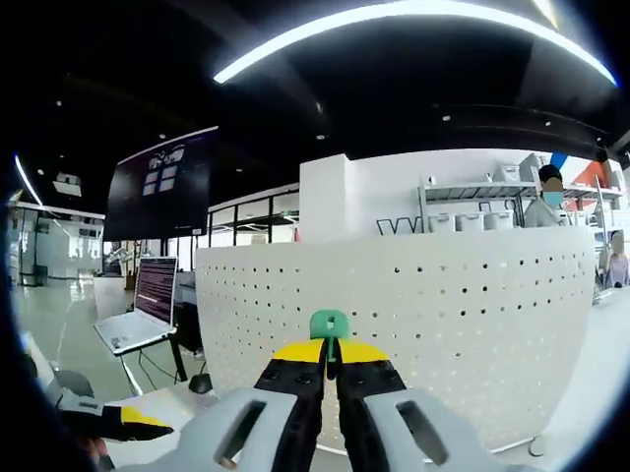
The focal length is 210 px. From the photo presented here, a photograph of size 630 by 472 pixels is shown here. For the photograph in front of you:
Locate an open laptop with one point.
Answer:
(138, 310)

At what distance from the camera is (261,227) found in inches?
165.53

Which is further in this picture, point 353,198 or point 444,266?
point 353,198

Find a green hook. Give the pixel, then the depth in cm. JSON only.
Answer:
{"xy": [330, 324], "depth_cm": 12.4}

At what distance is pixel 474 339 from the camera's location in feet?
0.566

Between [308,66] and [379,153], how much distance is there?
5.447 feet

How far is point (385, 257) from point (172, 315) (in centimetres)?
66.6

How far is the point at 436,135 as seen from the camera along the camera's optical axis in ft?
7.274

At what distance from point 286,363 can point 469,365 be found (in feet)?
0.751

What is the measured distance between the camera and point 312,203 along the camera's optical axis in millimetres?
2891

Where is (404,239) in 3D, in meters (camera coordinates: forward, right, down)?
(0.217, 0.086, -0.003)

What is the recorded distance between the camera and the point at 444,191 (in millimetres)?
1995

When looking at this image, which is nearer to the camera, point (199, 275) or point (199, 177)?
point (199, 275)

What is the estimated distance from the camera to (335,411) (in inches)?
9.15

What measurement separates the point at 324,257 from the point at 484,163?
297.2cm

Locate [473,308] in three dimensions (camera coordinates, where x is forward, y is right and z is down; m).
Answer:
(0.178, 0.162, 0.073)

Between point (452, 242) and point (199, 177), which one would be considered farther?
point (199, 177)

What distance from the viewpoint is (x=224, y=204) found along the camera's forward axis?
4.748 meters

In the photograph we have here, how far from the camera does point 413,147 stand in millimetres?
2527
